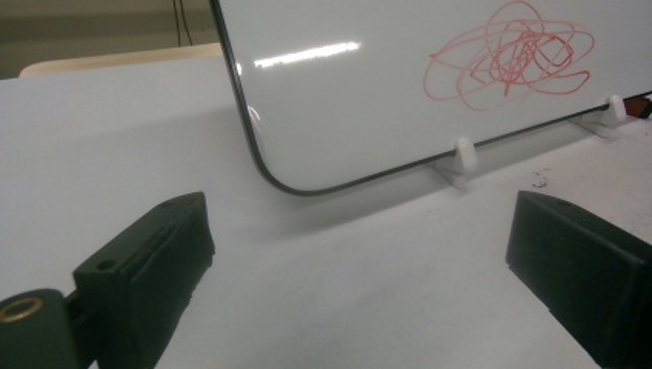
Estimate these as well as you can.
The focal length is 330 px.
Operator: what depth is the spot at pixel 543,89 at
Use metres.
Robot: Looks like 0.252 metres.
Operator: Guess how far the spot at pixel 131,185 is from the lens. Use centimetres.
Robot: Somewhere near 21.9 centimetres.
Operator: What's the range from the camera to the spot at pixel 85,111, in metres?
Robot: About 0.276 metres.
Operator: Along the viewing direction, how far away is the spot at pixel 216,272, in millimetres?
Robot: Roughly 177 millimetres.
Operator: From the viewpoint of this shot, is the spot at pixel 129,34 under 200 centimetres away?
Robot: yep
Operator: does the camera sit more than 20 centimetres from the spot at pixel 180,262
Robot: nope
